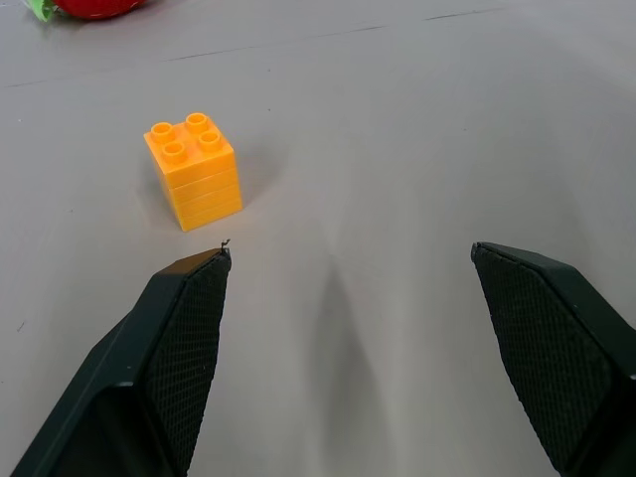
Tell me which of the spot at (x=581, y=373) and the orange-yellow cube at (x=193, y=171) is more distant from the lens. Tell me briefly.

The orange-yellow cube at (x=193, y=171).

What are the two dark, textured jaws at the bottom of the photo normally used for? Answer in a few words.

Gripping and picking up objects

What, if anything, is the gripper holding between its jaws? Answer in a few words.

Nothing

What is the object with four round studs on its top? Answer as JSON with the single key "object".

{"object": "toy building block"}

